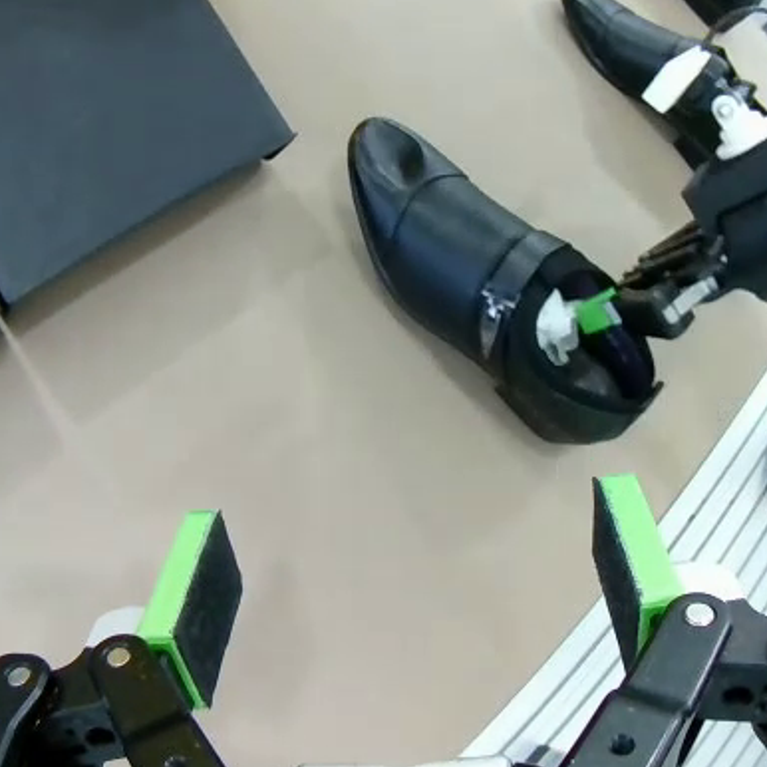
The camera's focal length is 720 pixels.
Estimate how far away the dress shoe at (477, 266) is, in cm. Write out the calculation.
Real span: about 26.4 cm
Opposite edges: (349, 147), (637, 415)
Span in pixels = sqrt((637 - 349)^2 + (415 - 147)^2) = 393 px
Distance from the camera = focal length * real span / span in pixels = 720 * 26.4 / 393 = 48.4 cm
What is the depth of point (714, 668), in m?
0.082
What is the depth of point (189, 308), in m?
0.461
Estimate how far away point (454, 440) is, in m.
0.493
